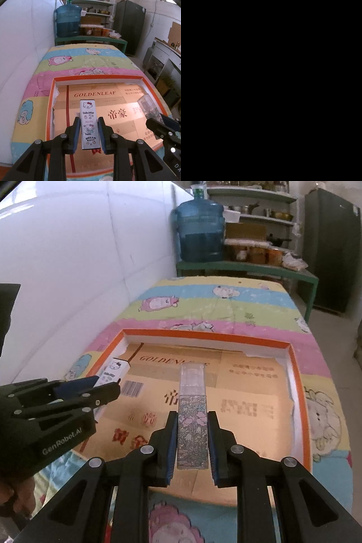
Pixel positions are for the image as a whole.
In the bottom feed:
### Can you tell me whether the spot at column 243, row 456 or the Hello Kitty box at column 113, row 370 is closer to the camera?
the spot at column 243, row 456

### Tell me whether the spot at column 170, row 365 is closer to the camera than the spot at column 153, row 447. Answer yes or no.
no

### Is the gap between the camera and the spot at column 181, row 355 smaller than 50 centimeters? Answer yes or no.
yes

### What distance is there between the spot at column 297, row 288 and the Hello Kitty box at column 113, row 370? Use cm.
230.2 centimeters

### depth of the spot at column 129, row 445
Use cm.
17.8 centimeters

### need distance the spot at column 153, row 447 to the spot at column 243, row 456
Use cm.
4.3 centimeters

